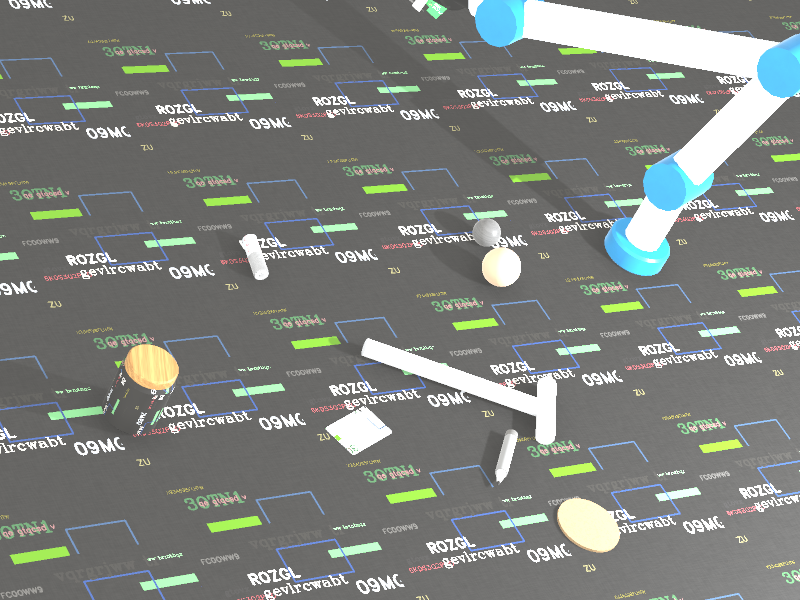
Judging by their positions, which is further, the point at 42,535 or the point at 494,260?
the point at 494,260

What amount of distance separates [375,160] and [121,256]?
1.740 ft

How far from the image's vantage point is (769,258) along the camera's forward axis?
14.264 ft

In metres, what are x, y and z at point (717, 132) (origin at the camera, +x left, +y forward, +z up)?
(-0.458, 4.013, 0.242)

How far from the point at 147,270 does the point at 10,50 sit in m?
0.45

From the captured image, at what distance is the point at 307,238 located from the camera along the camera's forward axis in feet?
12.90

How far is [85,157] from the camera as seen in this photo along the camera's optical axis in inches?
152.24

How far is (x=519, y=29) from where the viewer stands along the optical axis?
4037 millimetres

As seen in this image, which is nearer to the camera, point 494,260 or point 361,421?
point 361,421

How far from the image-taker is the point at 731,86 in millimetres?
4668

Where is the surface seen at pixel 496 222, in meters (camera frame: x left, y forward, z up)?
(-0.141, 4.067, 0.113)

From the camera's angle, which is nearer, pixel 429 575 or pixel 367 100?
pixel 429 575

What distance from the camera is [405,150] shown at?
417.4cm

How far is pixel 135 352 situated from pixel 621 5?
153.9 centimetres

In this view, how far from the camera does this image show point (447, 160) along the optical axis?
4198 mm

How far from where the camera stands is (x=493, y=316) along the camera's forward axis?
397.0 cm

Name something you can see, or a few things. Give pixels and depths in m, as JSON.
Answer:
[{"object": "jar", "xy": [140, 389], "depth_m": 3.454}, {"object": "card", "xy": [358, 430], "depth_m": 3.682}]

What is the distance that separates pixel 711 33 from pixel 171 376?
99.9cm
